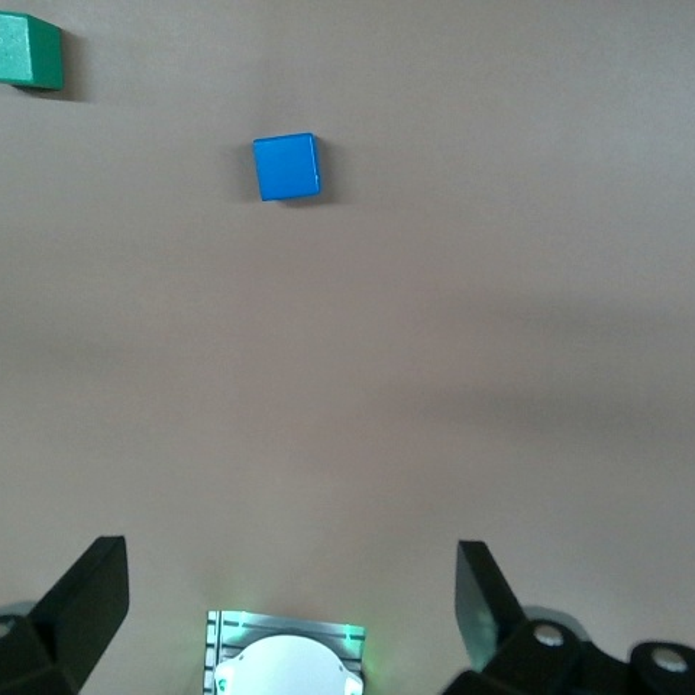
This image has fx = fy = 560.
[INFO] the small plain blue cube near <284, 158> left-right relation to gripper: Left
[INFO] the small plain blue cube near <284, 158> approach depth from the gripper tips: 320 millimeters
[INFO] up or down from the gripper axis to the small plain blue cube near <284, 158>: Up
